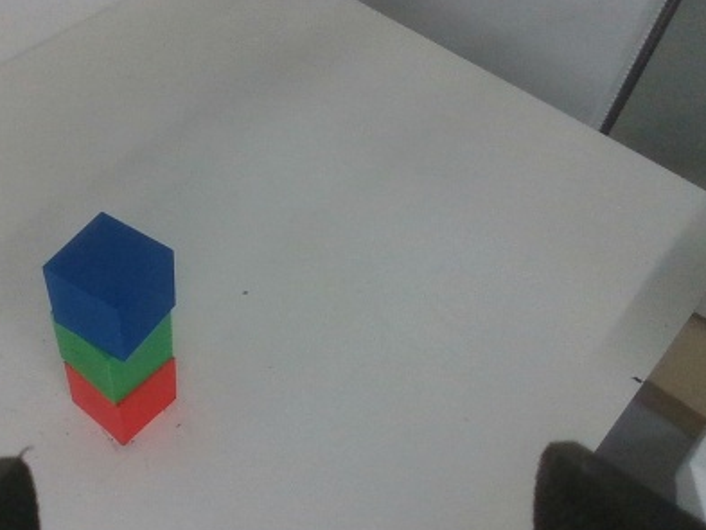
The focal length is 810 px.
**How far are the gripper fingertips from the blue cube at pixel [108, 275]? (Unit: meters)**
0.325 m from the fingertips.

